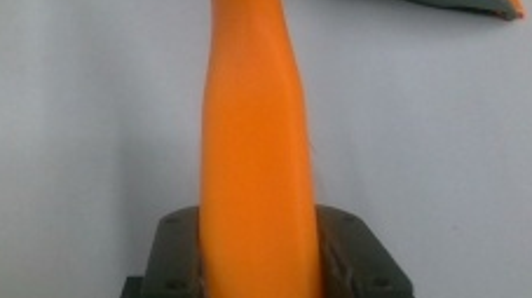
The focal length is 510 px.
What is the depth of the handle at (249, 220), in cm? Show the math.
Physical size ≈ 2.0 cm
Edges: (200, 221), (315, 220)
Size in pixels = √((315 - 200)² + (221 - 220)²) = 115 px
Depth = focal length × physical size / size in pixels = 510 × 2.0 / 115 = 8.9 cm
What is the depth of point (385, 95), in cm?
19.9
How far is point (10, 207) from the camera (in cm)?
15.8
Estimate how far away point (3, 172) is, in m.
0.164
